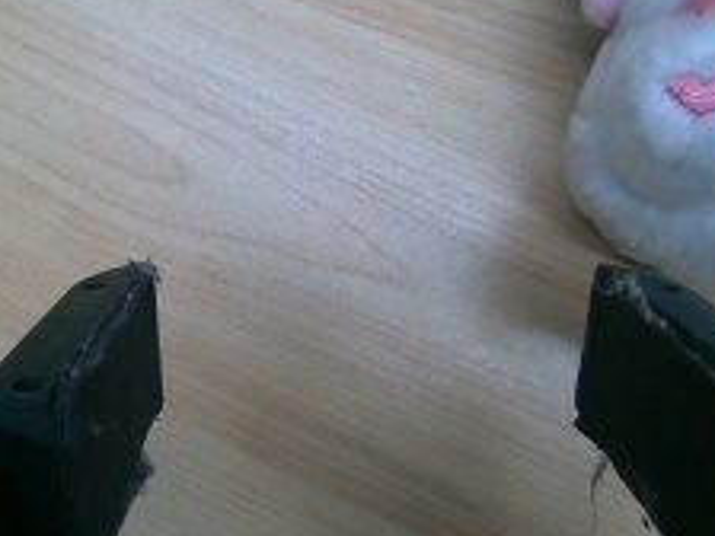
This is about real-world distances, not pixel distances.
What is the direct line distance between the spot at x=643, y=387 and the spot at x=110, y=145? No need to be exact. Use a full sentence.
The vector from the spot at x=643, y=387 to the spot at x=110, y=145 has a length of 107mm.
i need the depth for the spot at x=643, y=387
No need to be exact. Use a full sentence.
The spot at x=643, y=387 sits 86mm from the camera.
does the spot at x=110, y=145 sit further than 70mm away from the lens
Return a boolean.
True
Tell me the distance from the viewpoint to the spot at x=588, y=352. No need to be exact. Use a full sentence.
Relative to the camera, the spot at x=588, y=352 sits at a depth of 98mm.
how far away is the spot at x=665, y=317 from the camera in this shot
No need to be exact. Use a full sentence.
The depth at the spot at x=665, y=317 is 85mm.
